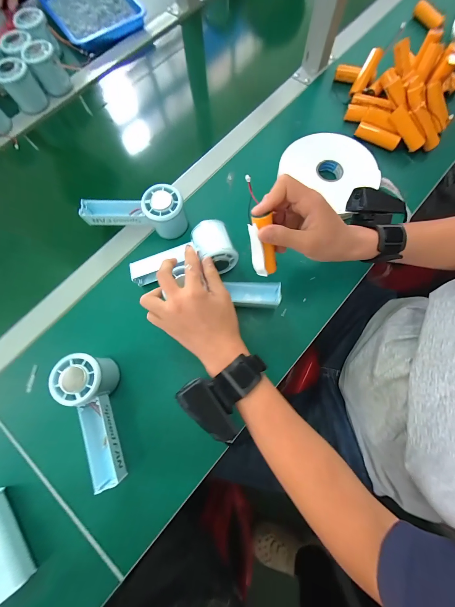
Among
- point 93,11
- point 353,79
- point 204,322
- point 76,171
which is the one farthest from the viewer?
point 76,171

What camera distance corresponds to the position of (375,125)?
40.0 centimetres

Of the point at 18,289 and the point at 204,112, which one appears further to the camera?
the point at 18,289

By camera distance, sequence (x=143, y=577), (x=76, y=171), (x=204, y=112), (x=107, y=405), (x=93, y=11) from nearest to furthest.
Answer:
(x=107, y=405) < (x=143, y=577) < (x=93, y=11) < (x=204, y=112) < (x=76, y=171)

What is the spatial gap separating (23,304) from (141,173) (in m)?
0.781

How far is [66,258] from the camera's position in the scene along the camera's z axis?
108.8 centimetres

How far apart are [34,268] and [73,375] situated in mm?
1020

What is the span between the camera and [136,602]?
0.352 metres

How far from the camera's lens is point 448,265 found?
306 millimetres

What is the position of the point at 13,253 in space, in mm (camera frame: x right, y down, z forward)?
(-855, -199, 944)

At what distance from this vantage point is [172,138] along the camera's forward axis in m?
1.055

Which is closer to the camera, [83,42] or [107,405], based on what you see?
[107,405]

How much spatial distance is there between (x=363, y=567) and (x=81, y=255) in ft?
4.282

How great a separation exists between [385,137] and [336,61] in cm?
22.2

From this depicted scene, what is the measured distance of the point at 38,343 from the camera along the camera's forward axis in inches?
13.08

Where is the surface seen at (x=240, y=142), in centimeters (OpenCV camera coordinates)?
(2.3, -28.4, 41.6)

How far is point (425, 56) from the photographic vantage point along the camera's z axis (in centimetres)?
39.4

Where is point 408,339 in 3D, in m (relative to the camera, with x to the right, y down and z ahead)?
(0.251, 0.050, 0.327)

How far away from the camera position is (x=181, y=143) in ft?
3.519

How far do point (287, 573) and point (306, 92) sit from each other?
1368mm

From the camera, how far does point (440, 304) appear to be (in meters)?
0.305

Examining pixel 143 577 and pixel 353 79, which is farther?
pixel 353 79

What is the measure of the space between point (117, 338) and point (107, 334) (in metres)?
0.016
